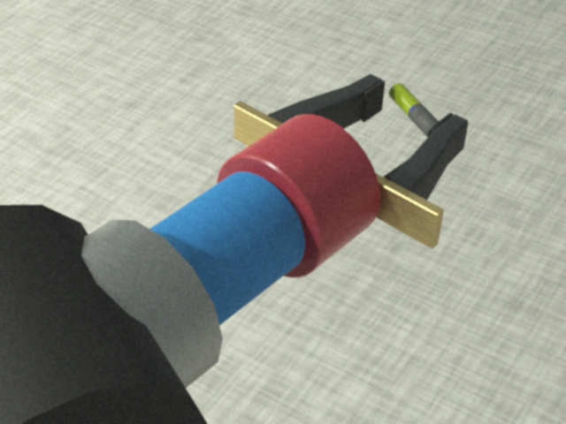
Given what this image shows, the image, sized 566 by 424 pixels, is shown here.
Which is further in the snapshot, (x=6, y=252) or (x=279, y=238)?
(x=279, y=238)

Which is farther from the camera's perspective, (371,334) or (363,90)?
(371,334)

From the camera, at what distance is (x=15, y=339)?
38.2cm

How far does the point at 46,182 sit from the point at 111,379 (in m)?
0.68

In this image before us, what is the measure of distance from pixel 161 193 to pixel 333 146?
0.52m

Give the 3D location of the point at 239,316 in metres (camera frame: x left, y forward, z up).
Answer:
(0.037, 0.887, -0.089)

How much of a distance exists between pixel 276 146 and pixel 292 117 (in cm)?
5.9

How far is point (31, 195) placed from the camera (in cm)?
101.3

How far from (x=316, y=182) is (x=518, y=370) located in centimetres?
40.5

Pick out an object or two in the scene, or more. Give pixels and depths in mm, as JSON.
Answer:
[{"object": "battery", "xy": [412, 108], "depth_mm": 585}]

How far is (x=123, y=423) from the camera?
38.3cm

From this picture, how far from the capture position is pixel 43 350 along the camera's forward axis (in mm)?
378

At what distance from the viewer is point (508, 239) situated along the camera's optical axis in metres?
0.94

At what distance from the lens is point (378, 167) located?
3.356ft

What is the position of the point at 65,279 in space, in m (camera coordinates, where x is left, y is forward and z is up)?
(0.086, 0.412, -0.027)

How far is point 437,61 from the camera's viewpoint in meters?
1.15

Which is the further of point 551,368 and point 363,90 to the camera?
point 551,368

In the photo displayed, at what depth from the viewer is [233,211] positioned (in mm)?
477
